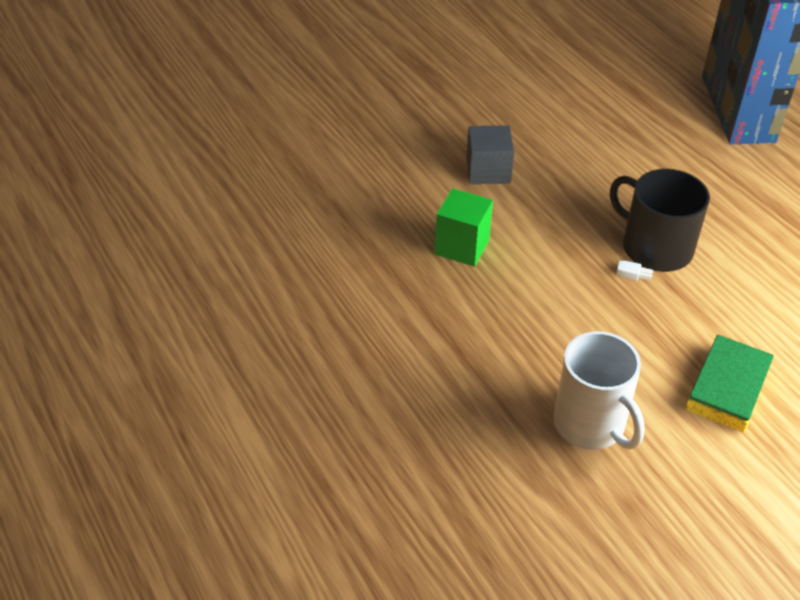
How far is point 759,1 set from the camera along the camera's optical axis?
4.510 ft

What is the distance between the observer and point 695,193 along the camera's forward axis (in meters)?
1.33

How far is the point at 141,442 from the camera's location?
1158 mm

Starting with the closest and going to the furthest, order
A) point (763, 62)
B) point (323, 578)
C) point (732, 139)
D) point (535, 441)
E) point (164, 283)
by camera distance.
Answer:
point (323, 578), point (535, 441), point (164, 283), point (763, 62), point (732, 139)

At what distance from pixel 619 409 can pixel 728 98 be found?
0.59 metres

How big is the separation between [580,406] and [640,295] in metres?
0.25

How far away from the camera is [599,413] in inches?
43.74

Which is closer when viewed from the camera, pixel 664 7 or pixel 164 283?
pixel 164 283

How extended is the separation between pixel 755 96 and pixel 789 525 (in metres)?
0.61

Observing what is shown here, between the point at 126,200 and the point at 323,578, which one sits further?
the point at 126,200

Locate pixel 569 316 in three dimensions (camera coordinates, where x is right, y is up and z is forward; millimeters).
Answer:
(197, -19, 1284)

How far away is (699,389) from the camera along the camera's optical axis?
46.41 inches

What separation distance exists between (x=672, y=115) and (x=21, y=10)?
100.1 cm

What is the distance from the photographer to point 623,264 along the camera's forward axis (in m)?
1.32

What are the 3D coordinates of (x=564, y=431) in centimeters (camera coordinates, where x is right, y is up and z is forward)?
(17.3, -13.8, 115.8)

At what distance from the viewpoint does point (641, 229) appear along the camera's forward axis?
1306 millimetres

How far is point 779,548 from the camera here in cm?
107.9
